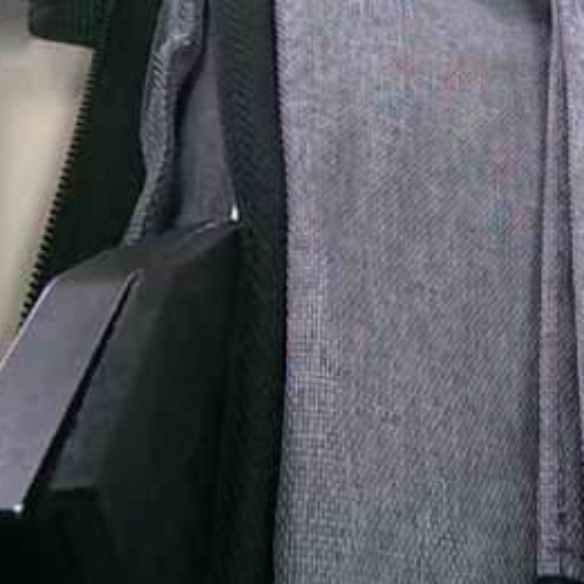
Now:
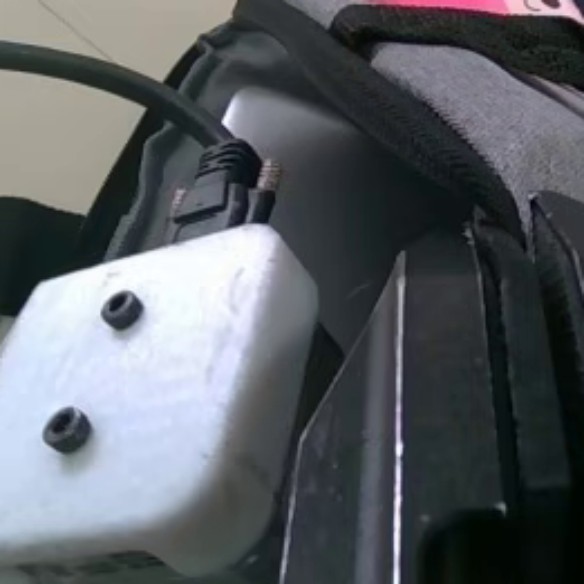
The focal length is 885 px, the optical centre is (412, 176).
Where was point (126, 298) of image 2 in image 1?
moved
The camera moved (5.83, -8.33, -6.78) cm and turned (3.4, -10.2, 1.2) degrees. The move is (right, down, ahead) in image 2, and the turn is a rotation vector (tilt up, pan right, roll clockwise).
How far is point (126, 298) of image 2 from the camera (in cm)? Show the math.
Match in image 1: it moved, so can't triangulate
Depth by eye ~ 11.7 cm
